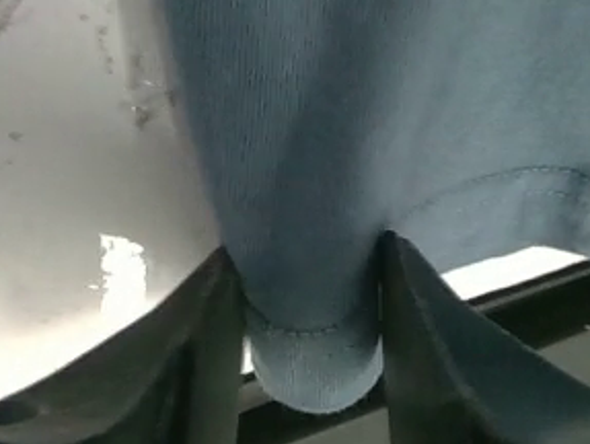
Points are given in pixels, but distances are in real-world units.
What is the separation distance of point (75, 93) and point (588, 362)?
0.215 m

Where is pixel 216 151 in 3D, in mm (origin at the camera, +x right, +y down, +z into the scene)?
(-12, -11, 123)

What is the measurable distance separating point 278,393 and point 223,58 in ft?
0.234

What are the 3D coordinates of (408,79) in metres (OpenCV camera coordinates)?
(0.018, -0.022, 0.124)

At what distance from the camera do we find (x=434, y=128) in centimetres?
14.1

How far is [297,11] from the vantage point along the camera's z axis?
0.110 meters

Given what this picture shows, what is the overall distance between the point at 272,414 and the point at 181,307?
103 millimetres

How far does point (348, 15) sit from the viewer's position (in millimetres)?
113

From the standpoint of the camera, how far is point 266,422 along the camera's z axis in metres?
0.206

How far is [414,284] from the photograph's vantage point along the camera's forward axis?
0.118 m

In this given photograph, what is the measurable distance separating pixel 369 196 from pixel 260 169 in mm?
20

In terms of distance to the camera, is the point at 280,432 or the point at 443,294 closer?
the point at 443,294

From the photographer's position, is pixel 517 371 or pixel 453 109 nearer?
pixel 517 371

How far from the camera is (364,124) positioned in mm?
125

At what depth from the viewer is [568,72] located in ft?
0.484

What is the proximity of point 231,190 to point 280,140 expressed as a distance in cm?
1.2

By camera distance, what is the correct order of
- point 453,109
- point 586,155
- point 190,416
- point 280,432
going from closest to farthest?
point 190,416, point 453,109, point 586,155, point 280,432

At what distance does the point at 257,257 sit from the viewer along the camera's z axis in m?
0.137

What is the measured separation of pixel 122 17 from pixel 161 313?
1.55 inches

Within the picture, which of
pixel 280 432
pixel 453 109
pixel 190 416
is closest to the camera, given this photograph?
pixel 190 416

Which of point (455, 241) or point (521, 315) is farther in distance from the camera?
point (521, 315)

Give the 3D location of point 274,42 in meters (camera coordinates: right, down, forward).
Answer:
(-0.003, -0.025, 0.111)

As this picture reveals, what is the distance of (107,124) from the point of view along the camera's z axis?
4.61 inches
